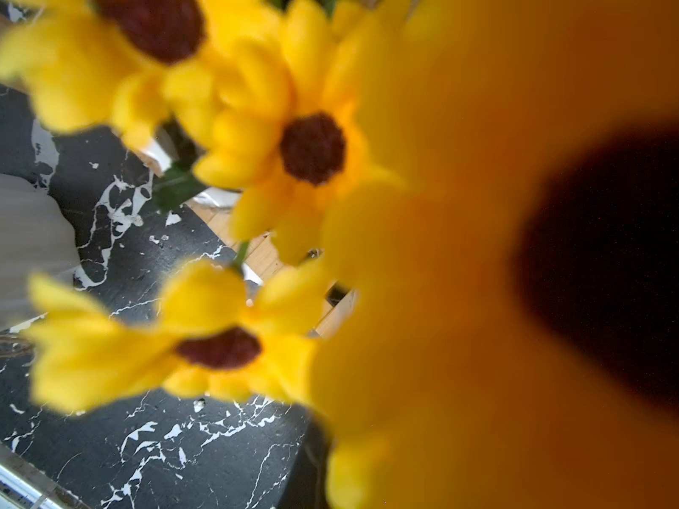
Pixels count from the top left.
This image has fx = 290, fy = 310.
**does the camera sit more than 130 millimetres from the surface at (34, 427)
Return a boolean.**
true

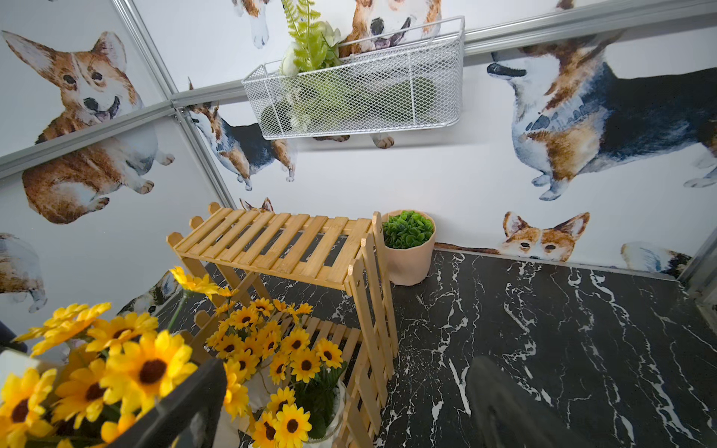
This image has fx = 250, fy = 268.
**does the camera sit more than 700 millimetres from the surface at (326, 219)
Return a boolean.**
false

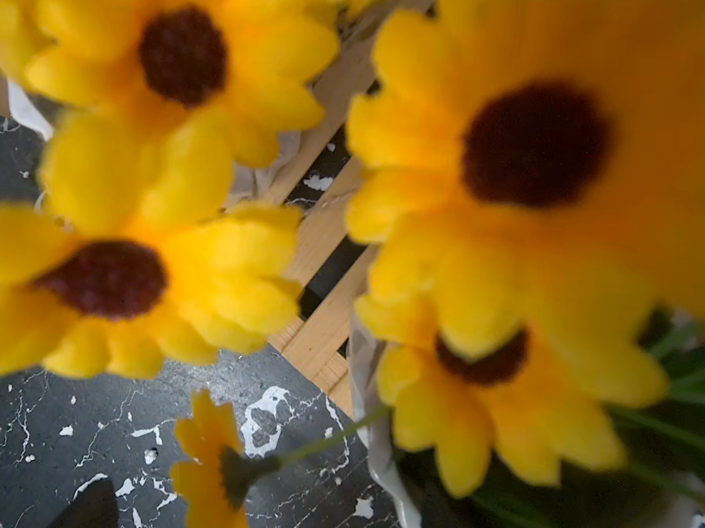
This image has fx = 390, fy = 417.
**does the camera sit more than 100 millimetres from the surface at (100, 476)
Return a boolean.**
true

